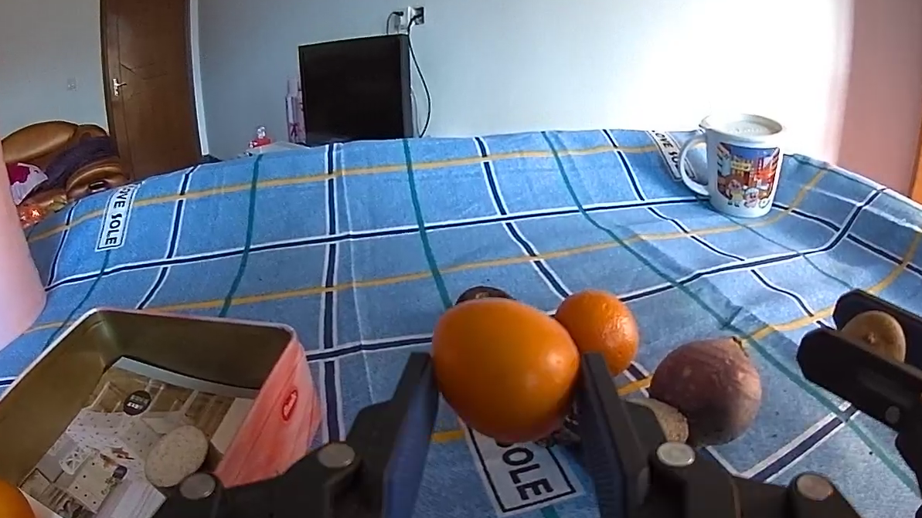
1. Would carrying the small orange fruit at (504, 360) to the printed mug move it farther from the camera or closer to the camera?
farther
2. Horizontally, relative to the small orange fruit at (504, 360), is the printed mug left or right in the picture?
right
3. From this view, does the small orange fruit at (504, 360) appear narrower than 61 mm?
yes
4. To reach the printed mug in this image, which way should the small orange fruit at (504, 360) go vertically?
up
